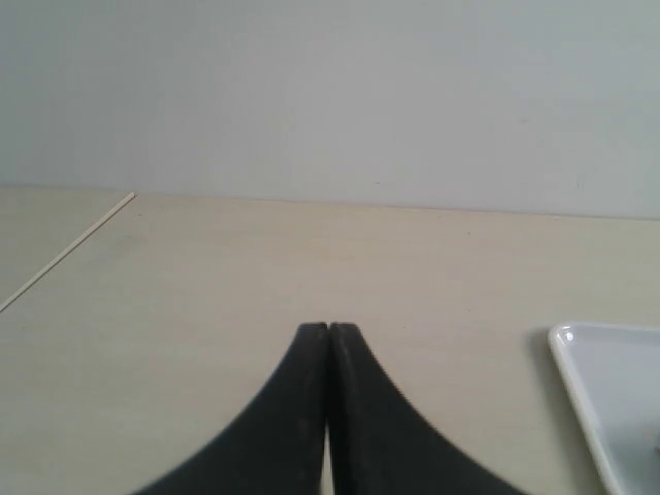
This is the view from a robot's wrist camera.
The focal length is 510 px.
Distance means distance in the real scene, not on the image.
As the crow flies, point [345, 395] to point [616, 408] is 367 mm.
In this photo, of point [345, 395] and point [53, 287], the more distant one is point [53, 287].
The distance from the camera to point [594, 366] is 409 mm.
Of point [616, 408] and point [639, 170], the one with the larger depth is point [639, 170].
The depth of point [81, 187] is 723 mm.
